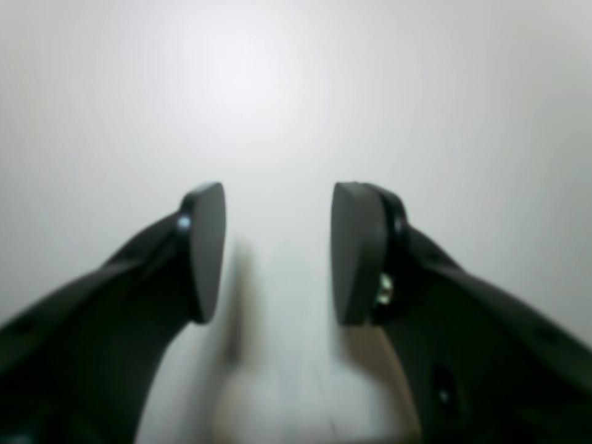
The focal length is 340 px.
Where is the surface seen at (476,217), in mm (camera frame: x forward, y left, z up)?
(150, -79, 2)

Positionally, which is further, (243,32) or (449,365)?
(243,32)

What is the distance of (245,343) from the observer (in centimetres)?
15.0

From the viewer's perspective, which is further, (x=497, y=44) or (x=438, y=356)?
(x=497, y=44)

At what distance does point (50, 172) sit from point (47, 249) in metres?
0.04

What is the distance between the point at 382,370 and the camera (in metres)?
0.15

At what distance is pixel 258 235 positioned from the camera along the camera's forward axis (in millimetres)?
153

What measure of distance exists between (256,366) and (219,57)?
144mm

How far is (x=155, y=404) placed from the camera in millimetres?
150

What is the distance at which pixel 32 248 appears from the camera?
155 mm

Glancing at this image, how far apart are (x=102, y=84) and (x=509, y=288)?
0.682 feet

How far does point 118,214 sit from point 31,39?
0.10 m

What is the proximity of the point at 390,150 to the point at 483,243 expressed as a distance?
57 millimetres

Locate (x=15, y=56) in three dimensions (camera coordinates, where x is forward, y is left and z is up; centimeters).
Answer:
(15.8, 13.8, 8.2)

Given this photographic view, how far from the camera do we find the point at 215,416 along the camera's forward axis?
0.490 ft

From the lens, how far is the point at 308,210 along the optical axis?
0.499 ft

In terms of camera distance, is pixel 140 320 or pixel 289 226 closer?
pixel 140 320

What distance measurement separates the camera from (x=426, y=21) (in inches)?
6.10

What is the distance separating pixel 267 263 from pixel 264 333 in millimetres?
32

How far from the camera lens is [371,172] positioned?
0.15 m

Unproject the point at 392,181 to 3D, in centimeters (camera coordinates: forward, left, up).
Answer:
(15.1, -4.3, 1.8)
